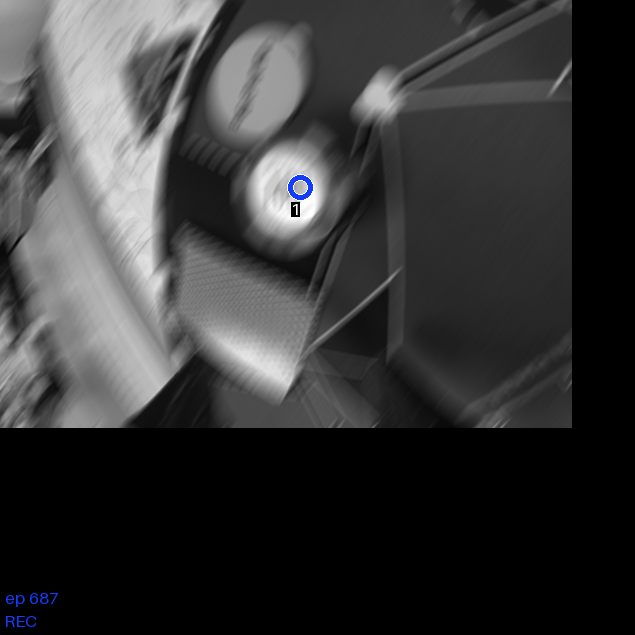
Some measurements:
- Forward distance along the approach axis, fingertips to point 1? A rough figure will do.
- 1in
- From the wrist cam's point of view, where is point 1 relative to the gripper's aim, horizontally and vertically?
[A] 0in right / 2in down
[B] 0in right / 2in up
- B
